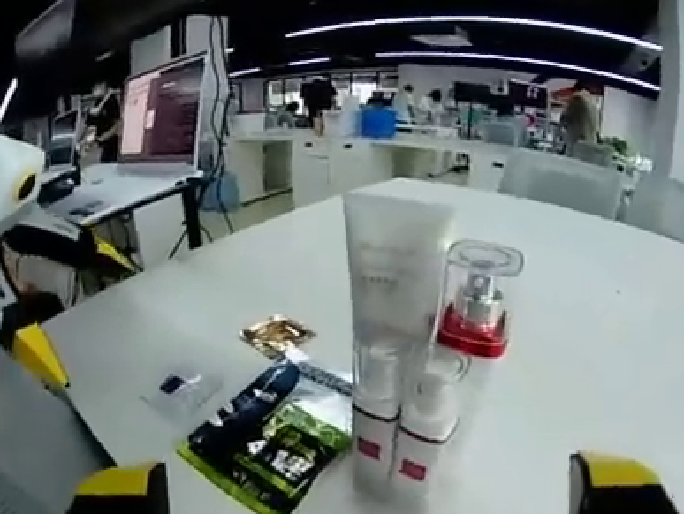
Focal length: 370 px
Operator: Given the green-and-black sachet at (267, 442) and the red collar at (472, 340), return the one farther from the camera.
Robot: green-and-black sachet
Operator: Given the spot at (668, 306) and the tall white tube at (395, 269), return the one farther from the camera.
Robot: spot at (668, 306)
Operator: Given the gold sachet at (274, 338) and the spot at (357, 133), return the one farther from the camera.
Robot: spot at (357, 133)
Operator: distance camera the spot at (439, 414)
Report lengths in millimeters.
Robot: 163
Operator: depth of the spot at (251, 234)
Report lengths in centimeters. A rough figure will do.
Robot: 73
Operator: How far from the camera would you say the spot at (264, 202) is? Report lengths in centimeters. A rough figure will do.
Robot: 389
